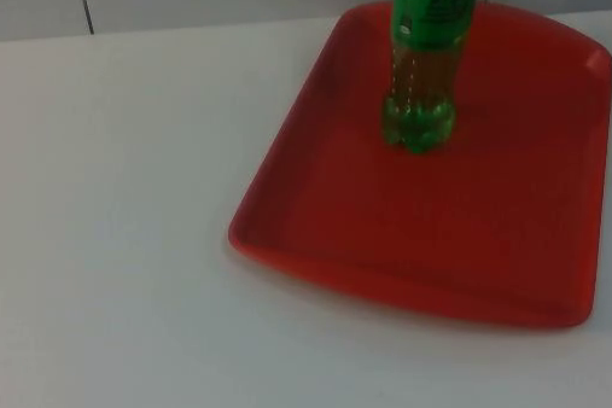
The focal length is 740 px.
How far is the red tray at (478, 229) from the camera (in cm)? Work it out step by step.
Physical span ≈ 26.0 cm
Opposite edges: (275, 140), (603, 175)
Span in pixels = √((603 − 275)² + (175 − 140)²) = 330 px
Depth = focal length × physical span ÷ span in pixels = 740 × 26.0 ÷ 330 = 58.3 cm
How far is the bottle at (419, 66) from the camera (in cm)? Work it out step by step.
Physical span ≈ 4.8 cm
Opposite edges: (392, 63), (456, 72)
Span in pixels = √((456 − 392)² + (72 − 63)²) = 65 px
Depth = focal length × physical span ÷ span in pixels = 740 × 4.8 ÷ 65 = 54.6 cm
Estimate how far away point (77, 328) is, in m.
0.49
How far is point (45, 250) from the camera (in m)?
0.54
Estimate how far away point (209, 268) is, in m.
0.53
